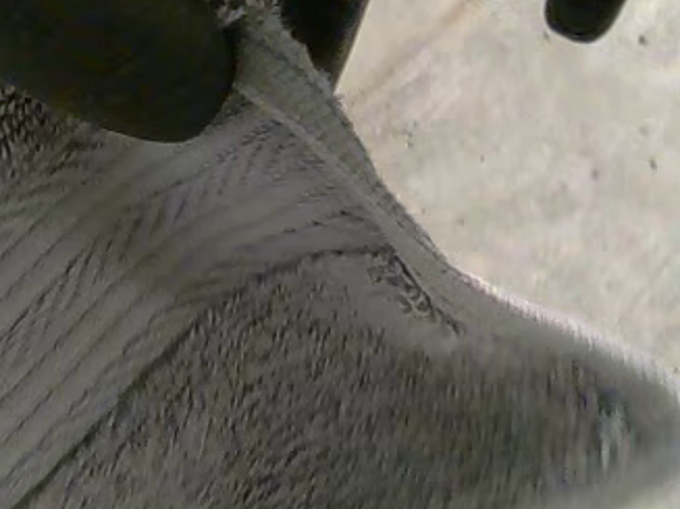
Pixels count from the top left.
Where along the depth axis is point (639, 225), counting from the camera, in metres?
0.626m

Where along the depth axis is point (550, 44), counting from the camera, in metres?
0.681m

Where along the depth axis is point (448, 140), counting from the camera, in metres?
0.655m

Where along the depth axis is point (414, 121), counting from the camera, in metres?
0.662m

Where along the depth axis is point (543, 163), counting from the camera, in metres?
0.645m

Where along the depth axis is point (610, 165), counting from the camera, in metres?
0.643m

